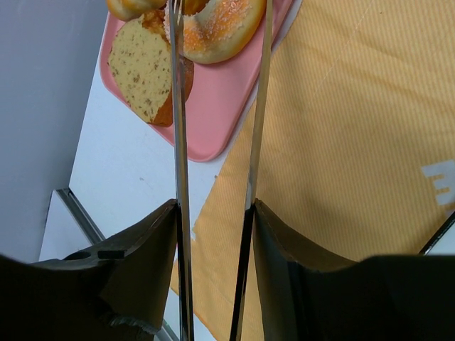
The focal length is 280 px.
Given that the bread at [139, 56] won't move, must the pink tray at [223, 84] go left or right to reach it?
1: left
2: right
1
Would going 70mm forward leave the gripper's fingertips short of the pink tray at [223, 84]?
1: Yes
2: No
1
